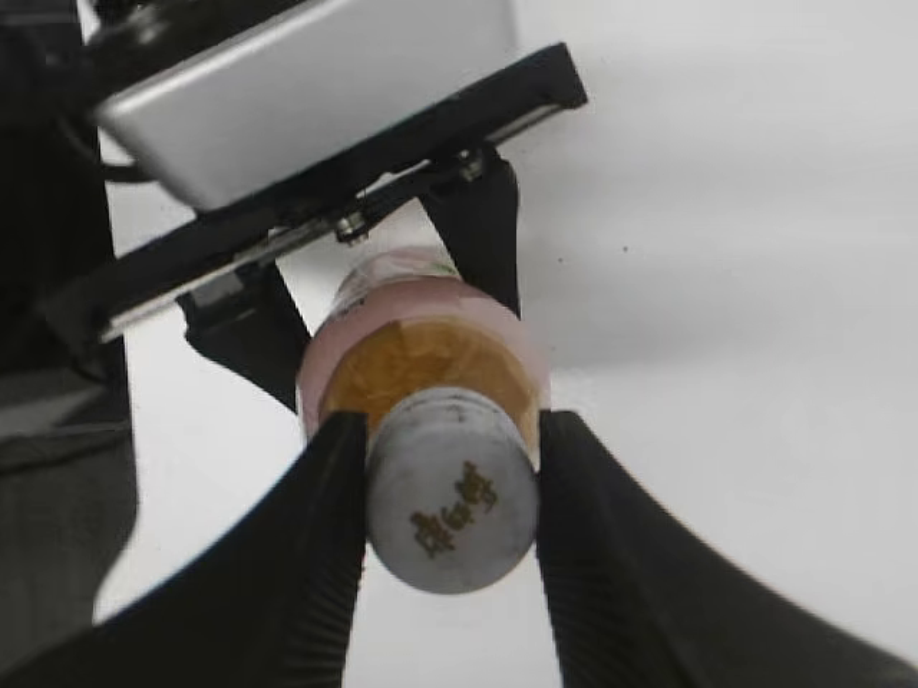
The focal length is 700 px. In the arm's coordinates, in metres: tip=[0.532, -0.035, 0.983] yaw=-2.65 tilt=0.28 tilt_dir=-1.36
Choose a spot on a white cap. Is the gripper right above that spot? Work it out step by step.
White cap: at (452, 495)
Going straight down, the gripper lands at: (455, 465)
Offset right in the picture: about -0.002 m
Offset up in the picture: about 0.002 m
Picture right, in the arm's axes = (cos(yaw), sin(yaw)) = (cos(-2.65), sin(-2.65)) = (-0.882, -0.472)
Picture up, in the arm's axes = (-sin(yaw), cos(yaw)) = (0.472, -0.882)
Move = offset right * picture right + offset up * picture up = -0.002 * (-0.882, -0.472) + 0.002 * (0.472, -0.882) = (0.003, -0.001) m
Target = tip + move = (0.532, -0.035) + (0.003, -0.001) = (0.535, -0.036) m
Length of the move = sqrt(0.003^2 + (-0.001)^2) = 0.003 m
Lined up (within 0.02 m)? 0.003 < 0.02, so yes
